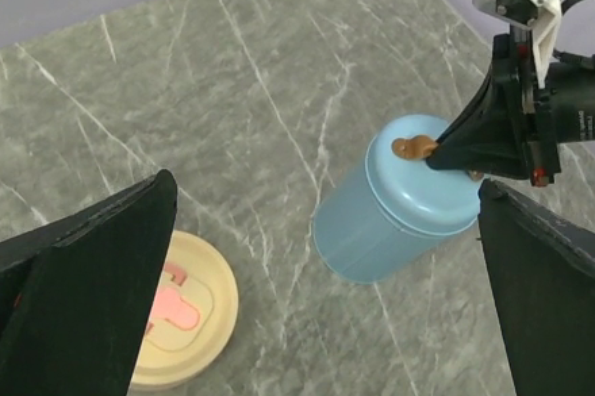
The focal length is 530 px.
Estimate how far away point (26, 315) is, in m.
0.081
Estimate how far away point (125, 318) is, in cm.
11.7
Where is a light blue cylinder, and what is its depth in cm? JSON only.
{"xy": [395, 207], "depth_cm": 41.6}
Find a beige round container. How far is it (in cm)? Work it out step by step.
Location: (194, 315)
Edges: (173, 385), (213, 246)
Span in the image = sqrt((213 - 173)^2 + (385 - 246)^2) = 145 px
Physical span ≈ 10.6 cm
Distance from the camera = focal length * physical span / span in the image = 530 * 10.6 / 145 = 38.7 cm
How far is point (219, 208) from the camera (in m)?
0.525
